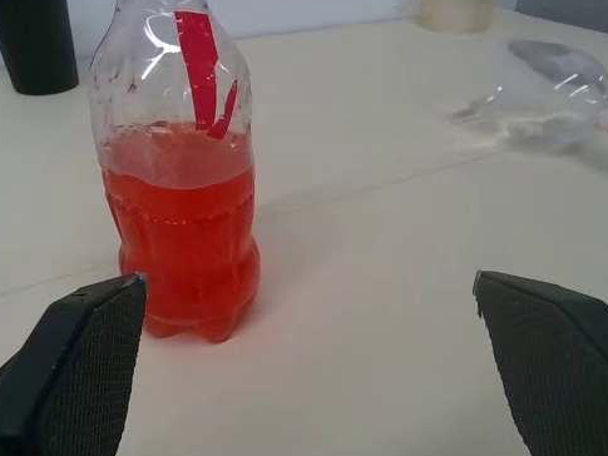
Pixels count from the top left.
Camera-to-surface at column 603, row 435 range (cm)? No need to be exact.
7 centimetres.
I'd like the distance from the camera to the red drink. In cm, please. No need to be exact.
18 centimetres.
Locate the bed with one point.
I can't spot any bed.
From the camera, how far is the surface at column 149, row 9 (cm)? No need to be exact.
Looks like 15 centimetres.
